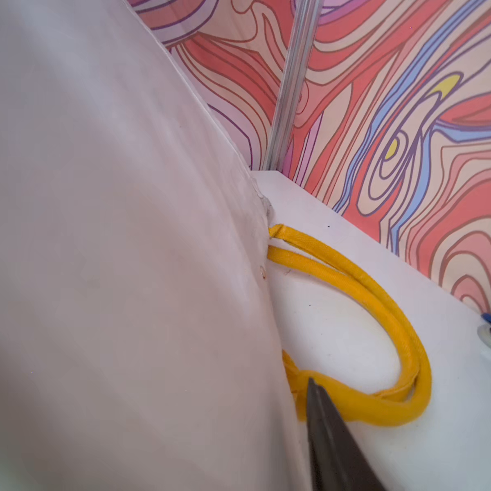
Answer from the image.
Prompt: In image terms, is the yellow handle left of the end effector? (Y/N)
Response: N

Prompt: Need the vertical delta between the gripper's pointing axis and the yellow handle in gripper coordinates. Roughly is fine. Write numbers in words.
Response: eighty-four millimetres down

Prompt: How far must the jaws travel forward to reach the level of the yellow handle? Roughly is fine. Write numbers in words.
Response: fifty-seven millimetres

